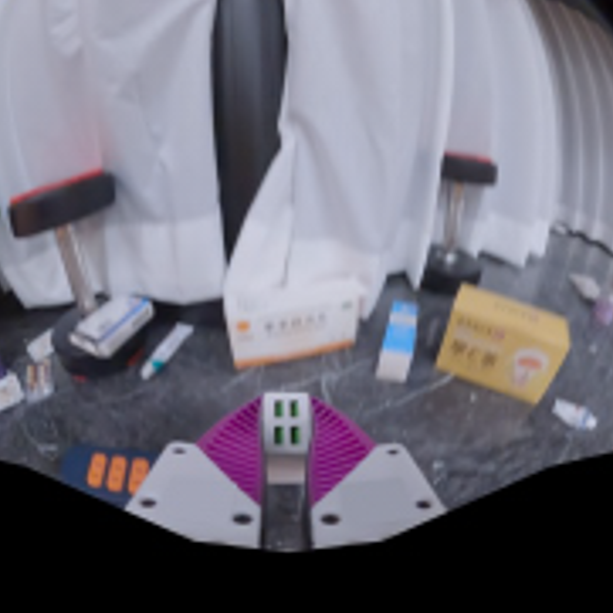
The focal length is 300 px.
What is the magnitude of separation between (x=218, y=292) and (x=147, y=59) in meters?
0.318

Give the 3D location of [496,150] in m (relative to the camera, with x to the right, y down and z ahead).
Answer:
(0.421, -0.324, 0.474)

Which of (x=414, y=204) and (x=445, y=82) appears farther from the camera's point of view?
(x=414, y=204)

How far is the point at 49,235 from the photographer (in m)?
0.346

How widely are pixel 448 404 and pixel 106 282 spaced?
517mm

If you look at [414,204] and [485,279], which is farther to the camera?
[485,279]

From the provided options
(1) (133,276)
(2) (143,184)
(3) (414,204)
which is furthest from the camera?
(3) (414,204)

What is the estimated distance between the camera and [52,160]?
0.873 ft

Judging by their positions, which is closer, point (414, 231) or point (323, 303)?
point (323, 303)

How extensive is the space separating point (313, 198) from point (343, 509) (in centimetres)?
35.0

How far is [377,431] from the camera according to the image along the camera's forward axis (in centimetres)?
29.3

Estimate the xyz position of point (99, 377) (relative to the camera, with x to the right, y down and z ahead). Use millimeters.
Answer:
(-285, 106, 331)

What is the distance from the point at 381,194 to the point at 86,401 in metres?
0.471

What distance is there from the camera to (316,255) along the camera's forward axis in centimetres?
39.9

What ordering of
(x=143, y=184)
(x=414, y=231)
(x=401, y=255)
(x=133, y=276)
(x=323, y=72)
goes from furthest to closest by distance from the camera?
1. (x=401, y=255)
2. (x=414, y=231)
3. (x=133, y=276)
4. (x=143, y=184)
5. (x=323, y=72)

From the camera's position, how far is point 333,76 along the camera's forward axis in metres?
0.270

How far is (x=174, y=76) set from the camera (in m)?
0.234

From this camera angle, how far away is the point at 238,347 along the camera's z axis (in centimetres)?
36.1

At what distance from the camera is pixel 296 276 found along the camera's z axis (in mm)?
404

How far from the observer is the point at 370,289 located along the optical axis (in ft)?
1.390

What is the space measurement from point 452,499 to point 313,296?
295 millimetres

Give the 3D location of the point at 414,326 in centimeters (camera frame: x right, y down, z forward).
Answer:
(14.7, 2.9, 38.2)

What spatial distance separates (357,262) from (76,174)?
0.436 m
